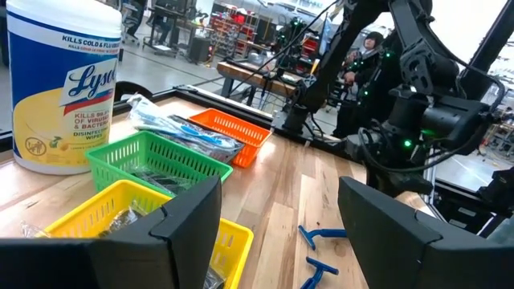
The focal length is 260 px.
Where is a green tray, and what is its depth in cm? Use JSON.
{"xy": [145, 149], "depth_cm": 40.2}
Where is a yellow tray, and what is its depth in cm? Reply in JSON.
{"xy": [86, 221], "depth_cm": 23.7}
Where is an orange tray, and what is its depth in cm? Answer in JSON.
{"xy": [220, 121], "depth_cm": 61.0}
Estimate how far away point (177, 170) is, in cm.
39.8
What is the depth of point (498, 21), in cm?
63.3
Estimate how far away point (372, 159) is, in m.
0.43
